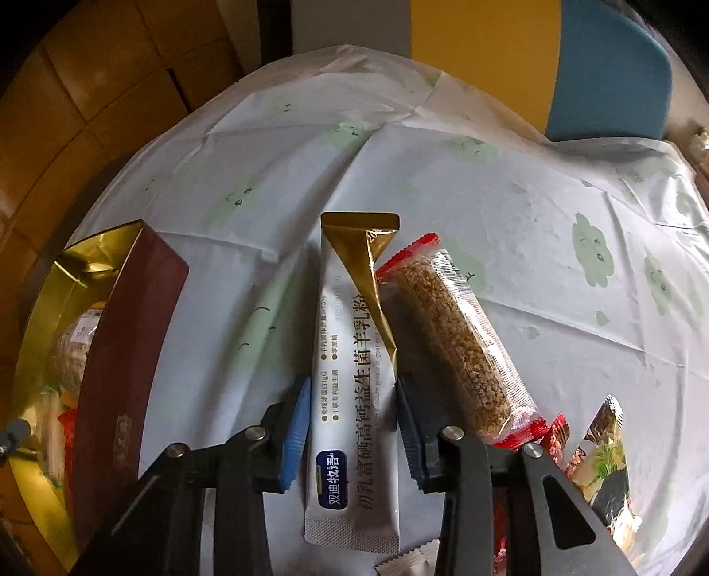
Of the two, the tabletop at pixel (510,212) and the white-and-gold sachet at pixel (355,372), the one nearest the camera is the white-and-gold sachet.
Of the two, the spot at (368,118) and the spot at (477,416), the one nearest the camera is the spot at (477,416).
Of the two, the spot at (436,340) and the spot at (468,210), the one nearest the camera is the spot at (436,340).
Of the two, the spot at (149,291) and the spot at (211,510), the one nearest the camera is the spot at (211,510).
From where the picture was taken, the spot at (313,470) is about 9.8cm away.
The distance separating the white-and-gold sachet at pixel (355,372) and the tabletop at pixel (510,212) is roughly 15.4cm.
